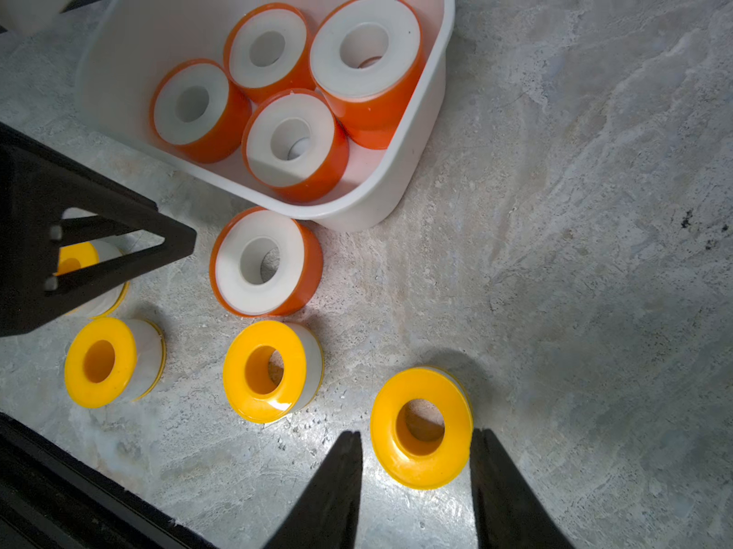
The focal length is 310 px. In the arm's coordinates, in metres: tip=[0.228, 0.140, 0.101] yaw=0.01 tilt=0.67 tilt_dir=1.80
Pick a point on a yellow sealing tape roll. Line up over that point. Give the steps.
Yellow sealing tape roll: pixel (420, 464)
Spot straight below the gripper: (434, 398)
Error right in the image ≈ -0.008 m
Error up in the image ≈ -0.032 m
Image right, in the arm's axes = (cos(yaw), sin(yaw)) = (cos(0.01), sin(0.01)) = (1.000, 0.010)
Image up, in the arm's axes = (-sin(yaw), cos(yaw)) = (-0.010, 1.000)
Move = error right × image right + error up × image up = -0.008 × (1.000, 0.010) + (-0.032) × (-0.010, 1.000) = (-0.008, -0.032) m
New position = tip + move = (0.228, 0.140) + (-0.008, -0.032) = (0.220, 0.108) m
Length of the move = √((-0.008)² + (-0.032)²) = 0.033 m
Lined up already (within 0.02 m)? 0.033 ≥ 0.02, so no
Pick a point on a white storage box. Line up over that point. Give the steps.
White storage box: pixel (151, 35)
Spot straight below the gripper: (434, 398)
Error right in the image ≈ -0.220 m
Error up in the image ≈ 0.246 m
Image right, in the arm's axes = (cos(yaw), sin(yaw)) = (cos(0.01), sin(0.01)) = (1.000, 0.010)
Image up, in the arm's axes = (-sin(yaw), cos(yaw)) = (-0.010, 1.000)
Move = error right × image right + error up × image up = -0.220 × (1.000, 0.010) + 0.246 × (-0.010, 1.000) = (-0.222, 0.244) m
New position = tip + move = (0.228, 0.140) + (-0.222, 0.244) = (0.006, 0.384) m
Length of the move = √((-0.222)² + 0.244²) = 0.330 m
Lined up already (within 0.02 m)? 0.330 ≥ 0.02, so no
